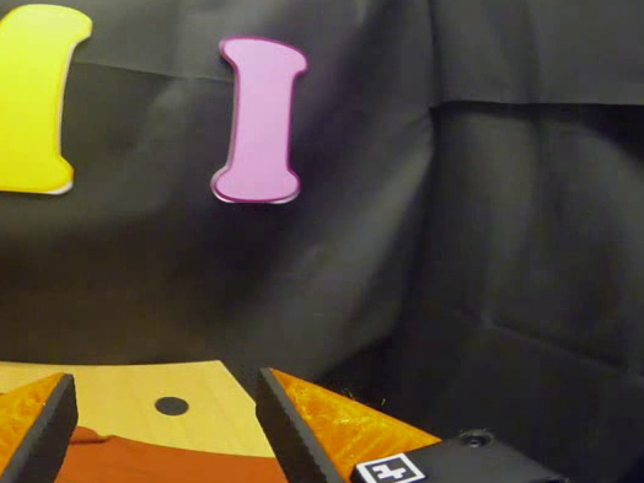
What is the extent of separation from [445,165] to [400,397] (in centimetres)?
54.8

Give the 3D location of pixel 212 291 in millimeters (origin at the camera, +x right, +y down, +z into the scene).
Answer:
(-189, 102, 671)

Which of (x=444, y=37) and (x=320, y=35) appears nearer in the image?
(x=320, y=35)

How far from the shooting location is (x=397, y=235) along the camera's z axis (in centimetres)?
82.0

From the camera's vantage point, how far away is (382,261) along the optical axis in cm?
81.4

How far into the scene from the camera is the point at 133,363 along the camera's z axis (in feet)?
2.137

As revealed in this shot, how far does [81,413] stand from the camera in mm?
464

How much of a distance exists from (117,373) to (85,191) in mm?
383

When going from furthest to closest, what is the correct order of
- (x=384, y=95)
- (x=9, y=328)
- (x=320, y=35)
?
(x=384, y=95), (x=320, y=35), (x=9, y=328)

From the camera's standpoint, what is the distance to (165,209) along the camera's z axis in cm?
55.3

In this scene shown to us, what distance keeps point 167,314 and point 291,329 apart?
0.253m

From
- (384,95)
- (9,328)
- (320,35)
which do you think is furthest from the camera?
(384,95)

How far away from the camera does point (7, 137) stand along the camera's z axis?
14.62 inches

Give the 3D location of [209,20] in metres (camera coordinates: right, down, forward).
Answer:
(-0.152, -0.404, 0.527)

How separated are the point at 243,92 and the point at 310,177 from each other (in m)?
0.209

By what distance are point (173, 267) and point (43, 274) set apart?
0.210 m

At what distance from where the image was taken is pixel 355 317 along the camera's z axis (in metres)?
0.812

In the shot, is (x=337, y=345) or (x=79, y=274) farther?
(x=337, y=345)

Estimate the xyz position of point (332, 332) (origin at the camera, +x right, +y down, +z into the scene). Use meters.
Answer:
(0.031, 0.209, 0.801)

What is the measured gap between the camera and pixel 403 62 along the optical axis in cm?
78.0

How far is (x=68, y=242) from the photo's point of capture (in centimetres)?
47.1

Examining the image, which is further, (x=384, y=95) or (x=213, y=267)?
(x=384, y=95)

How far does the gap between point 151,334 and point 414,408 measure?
563 millimetres
